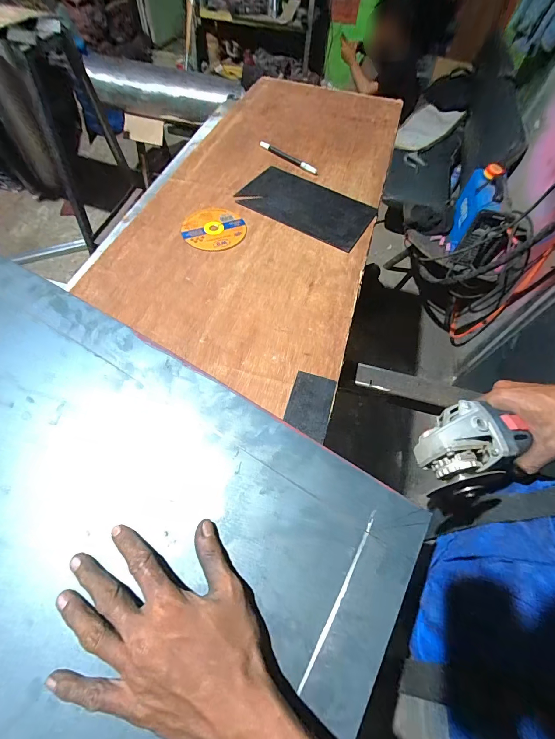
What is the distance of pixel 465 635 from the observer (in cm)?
32.7

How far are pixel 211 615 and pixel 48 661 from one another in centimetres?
13.5

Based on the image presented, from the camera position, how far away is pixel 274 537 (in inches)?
11.91

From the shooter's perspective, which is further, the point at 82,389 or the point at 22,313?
the point at 22,313

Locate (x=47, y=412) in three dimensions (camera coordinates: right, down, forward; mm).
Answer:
(-249, 47, 351)

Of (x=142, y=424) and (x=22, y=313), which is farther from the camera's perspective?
(x=22, y=313)

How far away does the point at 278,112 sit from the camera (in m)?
0.778

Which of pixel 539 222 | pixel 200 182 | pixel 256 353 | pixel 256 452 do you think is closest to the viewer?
pixel 256 452

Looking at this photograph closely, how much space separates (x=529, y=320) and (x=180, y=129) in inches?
75.57

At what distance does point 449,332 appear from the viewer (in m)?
1.754

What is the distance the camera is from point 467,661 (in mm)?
318

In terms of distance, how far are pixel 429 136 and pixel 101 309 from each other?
2721 millimetres

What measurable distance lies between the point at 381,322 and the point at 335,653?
1681 mm

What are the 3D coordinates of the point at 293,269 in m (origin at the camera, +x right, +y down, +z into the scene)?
(0.025, -0.153, 0.497)

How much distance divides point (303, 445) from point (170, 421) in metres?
0.148

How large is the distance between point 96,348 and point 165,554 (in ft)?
0.820

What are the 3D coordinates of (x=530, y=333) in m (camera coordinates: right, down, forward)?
(0.872, -0.125, 1.120)

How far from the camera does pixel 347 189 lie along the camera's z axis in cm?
62.9

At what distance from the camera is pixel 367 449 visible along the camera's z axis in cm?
137.3

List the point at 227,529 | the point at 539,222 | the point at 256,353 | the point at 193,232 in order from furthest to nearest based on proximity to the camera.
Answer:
the point at 539,222
the point at 193,232
the point at 256,353
the point at 227,529

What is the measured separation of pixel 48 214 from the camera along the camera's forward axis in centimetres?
206.3

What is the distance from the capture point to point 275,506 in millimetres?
316

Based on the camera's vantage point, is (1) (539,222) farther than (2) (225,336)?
Yes
